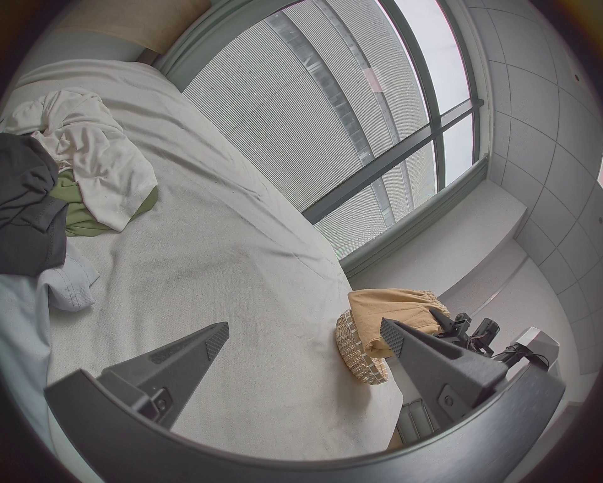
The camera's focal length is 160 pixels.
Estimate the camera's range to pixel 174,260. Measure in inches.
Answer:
Somewhere near 8.1 inches.
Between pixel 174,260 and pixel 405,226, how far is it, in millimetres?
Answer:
The distance is about 1981 millimetres.
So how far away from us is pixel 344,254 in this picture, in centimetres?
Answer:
Somewhere near 184.6 centimetres.
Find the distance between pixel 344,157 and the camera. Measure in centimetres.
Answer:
About 122.2 centimetres.
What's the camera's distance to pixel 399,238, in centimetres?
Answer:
172.7 centimetres, roughly.
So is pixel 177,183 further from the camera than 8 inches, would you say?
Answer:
Yep.
